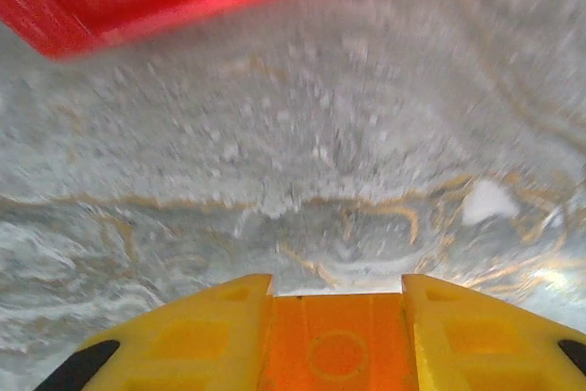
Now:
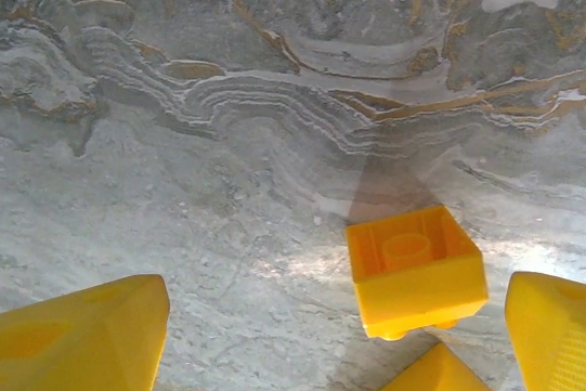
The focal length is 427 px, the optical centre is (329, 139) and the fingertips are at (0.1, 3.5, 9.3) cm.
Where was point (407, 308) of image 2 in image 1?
out of view
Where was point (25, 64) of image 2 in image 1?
[130, 308]
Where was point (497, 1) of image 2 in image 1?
[474, 218]
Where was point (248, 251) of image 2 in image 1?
out of view
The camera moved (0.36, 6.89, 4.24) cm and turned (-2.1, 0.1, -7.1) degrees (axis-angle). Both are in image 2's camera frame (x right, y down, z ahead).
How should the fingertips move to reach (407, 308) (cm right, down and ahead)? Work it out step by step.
Same point in image 1: out of view, so can't triangulate
Depth by eye ~ 10.2 cm
Right of the camera = (x - centre x) * depth / focal length = (407 - 329) * 10.2 / 427 = 1.9 cm
Down from the camera = (y - centre y) * depth / focal length = (308 - 139) * 10.2 / 427 = 4.0 cm
Offset = (right, down, depth) - fingertips = (1.9, 4.0, 10.2) - (0.1, 3.5, 9.3) = (1.8, 0.5, 0.9) cm
Between the fingers? maybe
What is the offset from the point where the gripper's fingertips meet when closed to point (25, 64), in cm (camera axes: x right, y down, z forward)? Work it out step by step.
Same point in image 1: (130, 308)
Lens distortion: small
Without the rotation = (130, 308) rotated by (2.1, -0.1, 7.1) degrees = (113, 265)
Parallax in y = 265 - 64 = 201 px
Pixels from centre = 265 - 139 = 126 px
Depth = (focal length * move down - pixels from centre * move ahead) / parallax = (427 * 6.89 - 126 * 4.24) / 201 = (2942.03 - 534.24) / 201 = 2407.79 / 201 = 12.0 cm
Right of the camera ~ -8.7 cm
Down from the camera ~ -2.1 cm
Offset = (right, down, depth) - fingertips = (-8.7, -2.1, 12.0) - (0.1, 3.5, 9.3) = (-8.8, -5.6, 2.7) cm
Between the fingers? no
